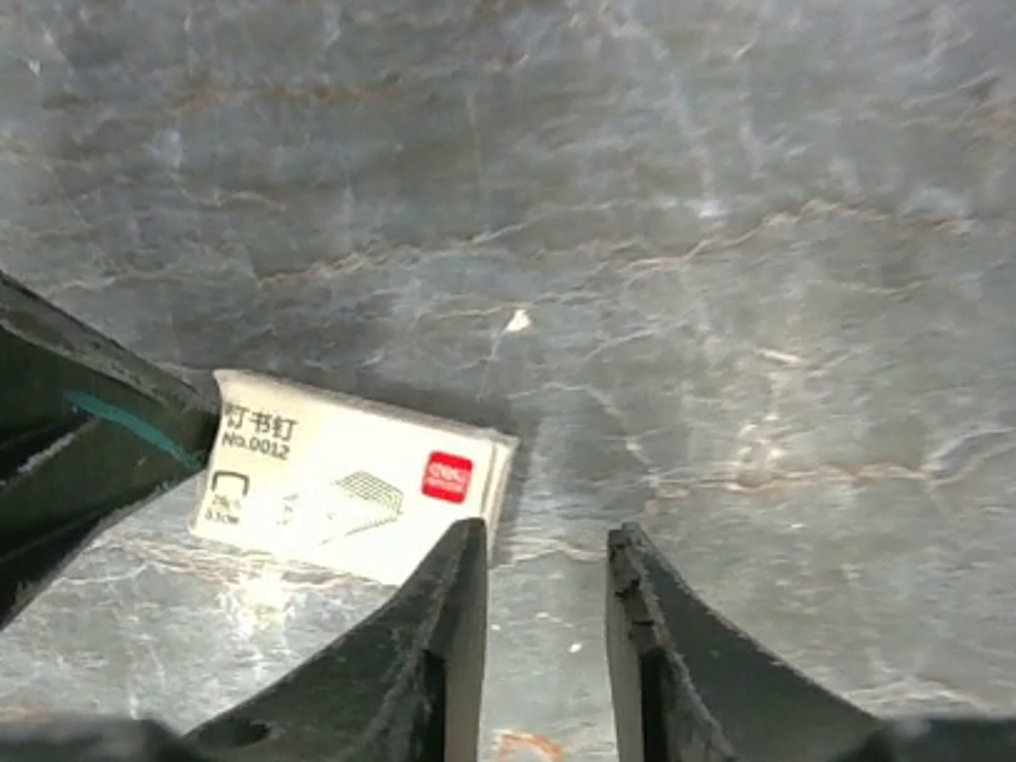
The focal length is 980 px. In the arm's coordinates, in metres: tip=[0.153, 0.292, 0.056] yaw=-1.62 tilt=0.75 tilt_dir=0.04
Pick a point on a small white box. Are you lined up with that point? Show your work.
Small white box: pixel (330, 480)
Spot straight below the gripper: (562, 490)
Error right in the picture ≈ -0.041 m
Error up in the picture ≈ 0.005 m
Picture right, in the arm's axes = (cos(yaw), sin(yaw)) = (cos(-1.62), sin(-1.62)) = (-0.049, -0.999)
Picture up, in the arm's axes = (-sin(yaw), cos(yaw)) = (0.999, -0.049)
Move = error right × picture right + error up × picture up = -0.041 × (-0.049, -0.999) + 0.005 × (0.999, -0.049) = (0.007, 0.041) m
Goal = tip + move = (0.153, 0.292) + (0.007, 0.041) = (0.160, 0.333) m
Length of the move = √(0.007² + 0.041²) = 0.042 m
Lined up (within 0.02 m)? 0.042 ≥ 0.02, so no
